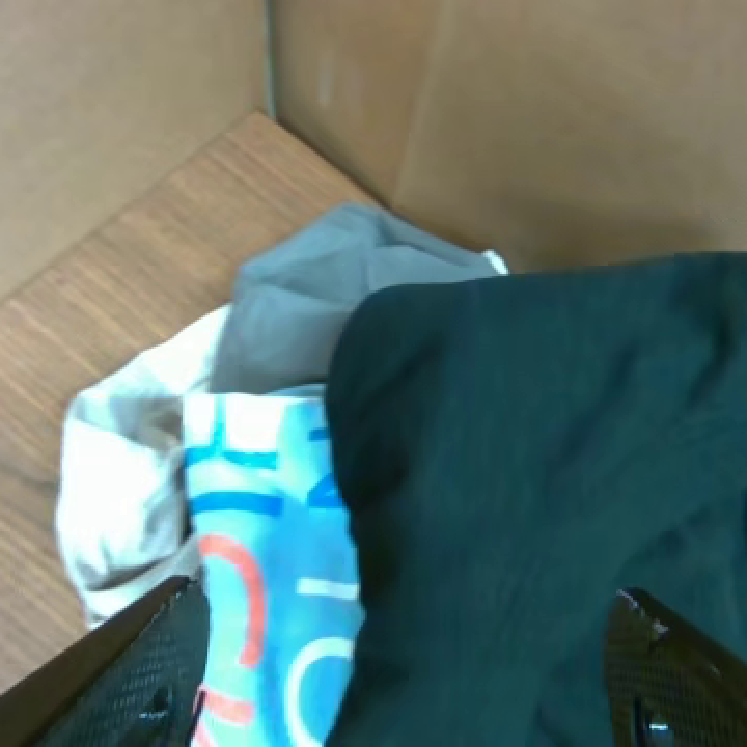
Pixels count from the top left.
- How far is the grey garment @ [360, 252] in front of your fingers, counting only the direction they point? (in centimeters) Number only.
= 27.1
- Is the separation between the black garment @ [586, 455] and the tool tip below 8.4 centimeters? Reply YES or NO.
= NO
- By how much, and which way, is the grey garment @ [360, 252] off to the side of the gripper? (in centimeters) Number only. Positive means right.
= -2.8
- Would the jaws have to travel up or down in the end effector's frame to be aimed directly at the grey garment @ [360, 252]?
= down
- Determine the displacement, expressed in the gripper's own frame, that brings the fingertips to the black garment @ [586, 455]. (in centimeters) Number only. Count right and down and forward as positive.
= (5.6, 4.6, 11.2)
